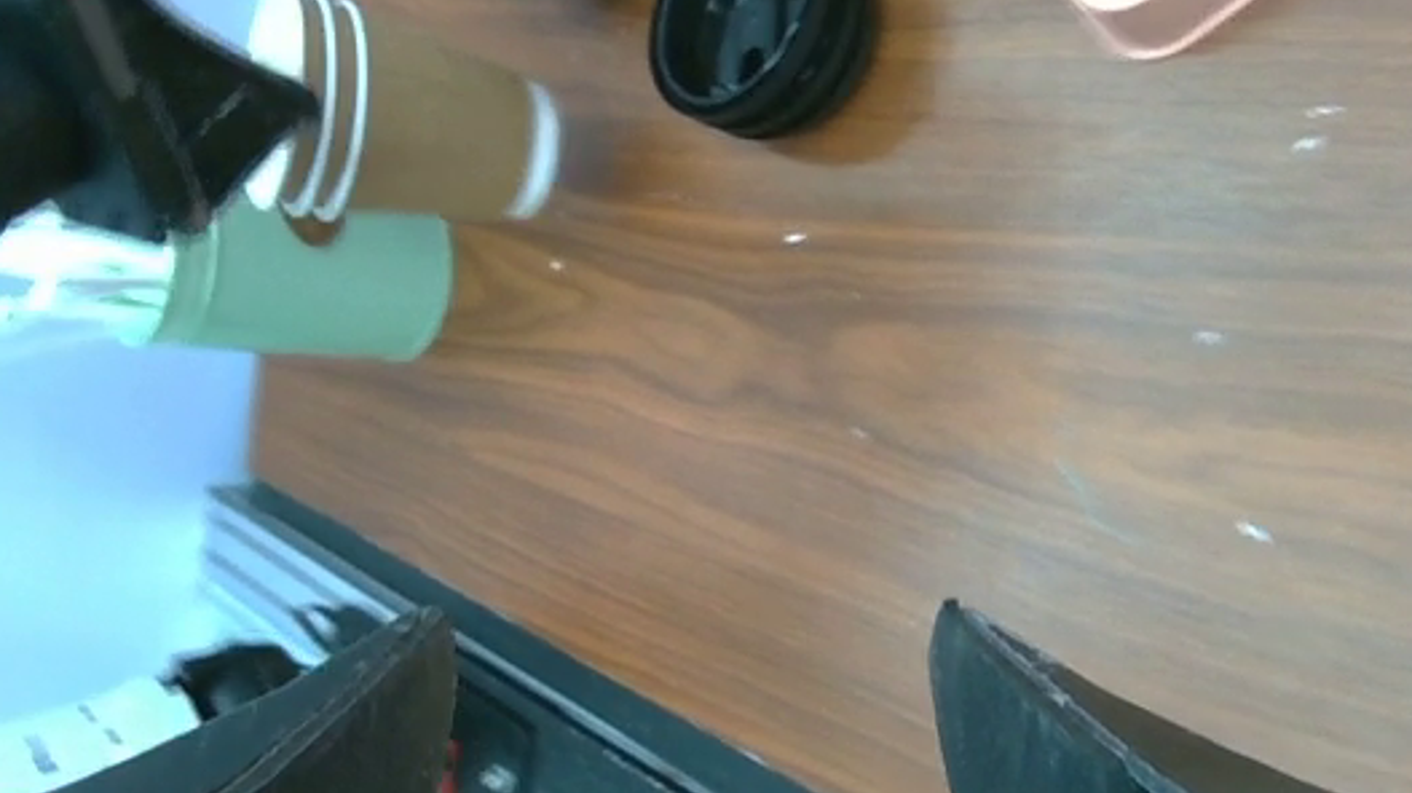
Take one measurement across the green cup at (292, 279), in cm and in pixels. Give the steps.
Actual size ≈ 15.0 cm
Edges: (172, 271), (447, 291)
Size in pixels = √((447 - 172)² + (291 - 271)²) = 276 px
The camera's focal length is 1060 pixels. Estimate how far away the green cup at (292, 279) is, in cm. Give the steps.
Depth = focal length · actual size / size in pixels = 1060 · 15.0 / 276 = 57.6 cm
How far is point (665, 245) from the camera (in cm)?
49.8
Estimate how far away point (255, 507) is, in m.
0.780
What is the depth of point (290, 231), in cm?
52.9
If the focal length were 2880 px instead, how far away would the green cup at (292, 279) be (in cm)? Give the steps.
Depth = focal length · actual size / size in pixels = 2880 · 15.0 / 276 = 156.5 cm
